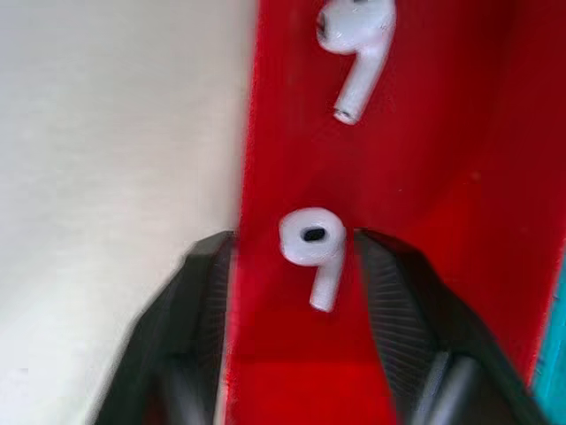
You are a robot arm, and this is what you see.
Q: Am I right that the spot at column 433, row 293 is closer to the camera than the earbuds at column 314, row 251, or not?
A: yes
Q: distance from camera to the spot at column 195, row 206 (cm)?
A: Around 10.6 cm.
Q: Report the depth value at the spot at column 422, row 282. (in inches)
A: The camera is 2.7 in from the spot at column 422, row 282.
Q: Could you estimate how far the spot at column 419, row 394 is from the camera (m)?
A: Close to 0.064 m.
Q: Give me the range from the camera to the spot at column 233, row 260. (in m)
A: Somewhere near 0.100 m.
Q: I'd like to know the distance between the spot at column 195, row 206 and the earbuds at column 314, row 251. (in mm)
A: I'd say 39 mm.
